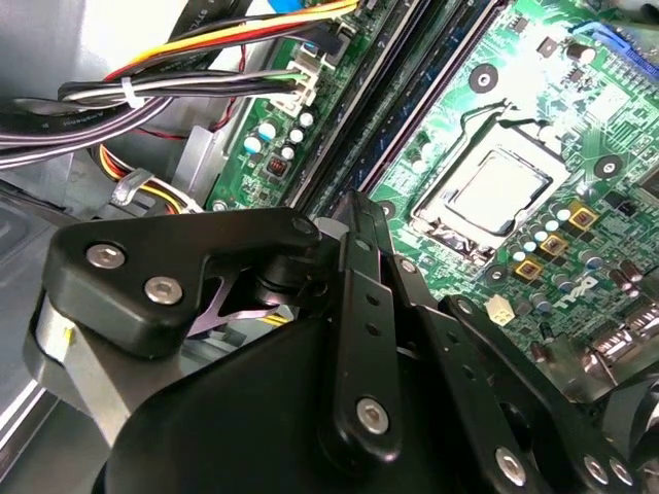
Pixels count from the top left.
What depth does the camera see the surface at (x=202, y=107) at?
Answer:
The camera is 20.3 cm from the surface at (x=202, y=107).
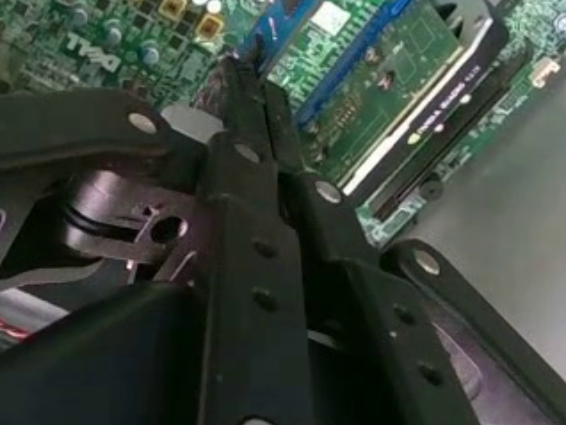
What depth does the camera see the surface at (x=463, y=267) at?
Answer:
The camera is 32.5 cm from the surface at (x=463, y=267).
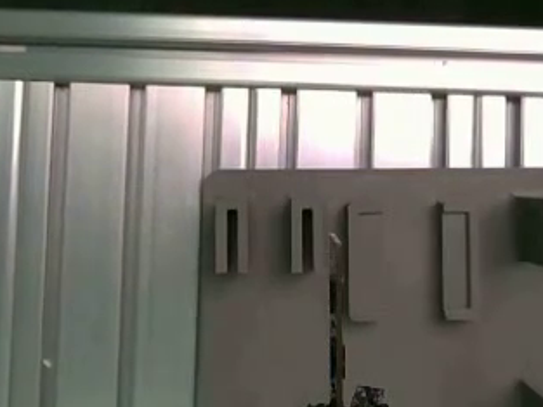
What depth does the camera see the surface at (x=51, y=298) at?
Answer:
The camera is 36.1 cm from the surface at (x=51, y=298).
